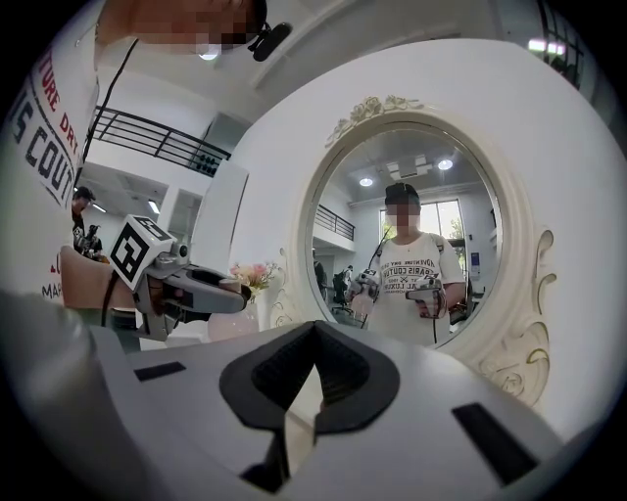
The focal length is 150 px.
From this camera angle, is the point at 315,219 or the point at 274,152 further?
the point at 274,152

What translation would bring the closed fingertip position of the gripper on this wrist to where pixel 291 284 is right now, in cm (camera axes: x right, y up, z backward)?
(-6.1, -4.8, -30.3)

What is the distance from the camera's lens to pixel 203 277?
0.201 m

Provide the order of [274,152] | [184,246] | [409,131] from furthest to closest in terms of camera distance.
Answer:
[274,152]
[409,131]
[184,246]

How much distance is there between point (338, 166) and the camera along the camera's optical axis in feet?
1.470

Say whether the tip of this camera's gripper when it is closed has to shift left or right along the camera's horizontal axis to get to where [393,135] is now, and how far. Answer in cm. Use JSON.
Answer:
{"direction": "right", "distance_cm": 22.9}

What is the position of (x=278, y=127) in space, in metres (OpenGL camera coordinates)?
(-0.278, 0.923, -0.922)

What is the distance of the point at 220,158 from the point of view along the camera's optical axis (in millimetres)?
2945

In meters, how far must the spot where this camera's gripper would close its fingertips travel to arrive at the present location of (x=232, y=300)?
0.109

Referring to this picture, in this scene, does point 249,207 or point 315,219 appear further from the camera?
point 249,207

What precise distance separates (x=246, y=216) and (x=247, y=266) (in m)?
0.566

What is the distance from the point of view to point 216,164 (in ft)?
9.591

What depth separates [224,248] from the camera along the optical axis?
997mm

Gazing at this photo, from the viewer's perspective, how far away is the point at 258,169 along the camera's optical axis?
3.170 feet

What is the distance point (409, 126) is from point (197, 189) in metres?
3.561

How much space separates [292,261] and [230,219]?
2.920 ft

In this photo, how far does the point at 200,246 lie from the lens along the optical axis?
2.860 ft

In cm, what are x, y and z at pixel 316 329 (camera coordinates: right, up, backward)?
(0.1, -5.8, -9.9)

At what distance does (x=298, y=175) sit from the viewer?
51.7 centimetres

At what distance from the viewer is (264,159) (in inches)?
36.83

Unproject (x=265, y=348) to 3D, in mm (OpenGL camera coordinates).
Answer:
(-24, -49, -62)

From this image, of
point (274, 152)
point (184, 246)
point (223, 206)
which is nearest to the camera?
point (184, 246)

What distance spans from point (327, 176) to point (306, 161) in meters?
0.120

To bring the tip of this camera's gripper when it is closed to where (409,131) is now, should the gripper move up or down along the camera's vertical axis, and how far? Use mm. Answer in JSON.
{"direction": "up", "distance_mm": 370}

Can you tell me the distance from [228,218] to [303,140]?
2.630 ft

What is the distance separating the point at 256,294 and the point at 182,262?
0.991 ft

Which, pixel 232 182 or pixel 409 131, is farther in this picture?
pixel 232 182
